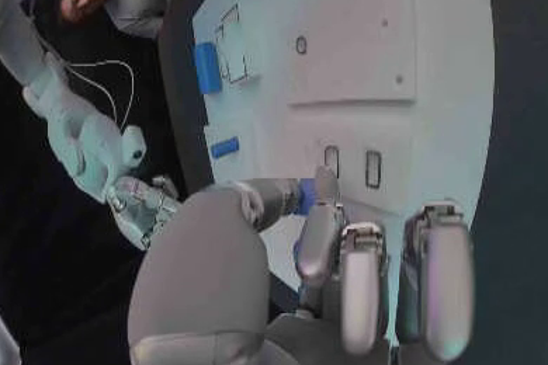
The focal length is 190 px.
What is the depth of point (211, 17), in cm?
21.8
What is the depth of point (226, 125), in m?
0.272
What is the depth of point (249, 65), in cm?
17.8
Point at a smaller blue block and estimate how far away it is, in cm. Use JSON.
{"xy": [208, 72], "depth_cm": 23.1}
